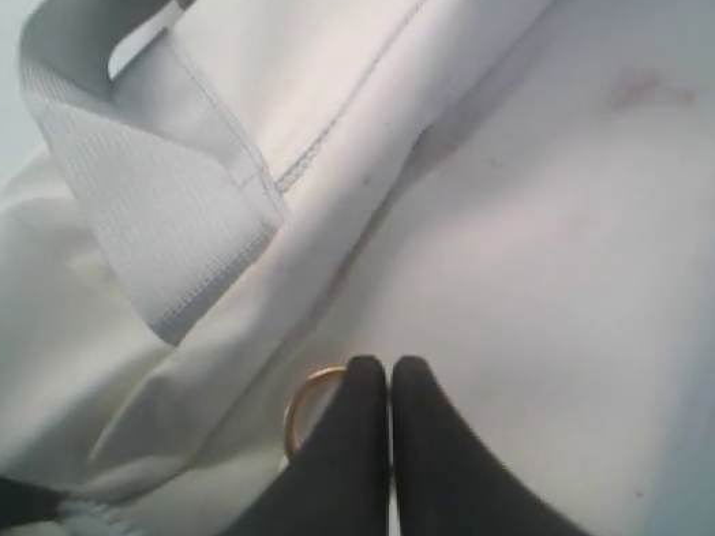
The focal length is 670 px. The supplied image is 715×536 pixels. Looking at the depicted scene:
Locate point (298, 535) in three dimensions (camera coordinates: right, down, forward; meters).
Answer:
(-0.006, 0.027, 0.069)

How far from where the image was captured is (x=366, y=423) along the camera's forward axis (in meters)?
0.093

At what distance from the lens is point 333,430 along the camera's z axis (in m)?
0.093

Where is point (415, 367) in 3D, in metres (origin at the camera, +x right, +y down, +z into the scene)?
(0.010, 0.016, 0.111)

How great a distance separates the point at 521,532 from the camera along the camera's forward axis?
6.7 centimetres

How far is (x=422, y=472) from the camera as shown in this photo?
0.082 metres

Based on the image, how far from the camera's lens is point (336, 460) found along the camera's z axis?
0.085 m

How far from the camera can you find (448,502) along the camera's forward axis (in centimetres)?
7.4

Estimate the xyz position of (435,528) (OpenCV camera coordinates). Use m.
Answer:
(0.008, 0.027, 0.071)

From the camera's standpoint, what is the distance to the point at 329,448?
88mm

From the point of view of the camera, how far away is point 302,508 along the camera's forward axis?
7.5 cm

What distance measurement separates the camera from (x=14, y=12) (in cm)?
28.9
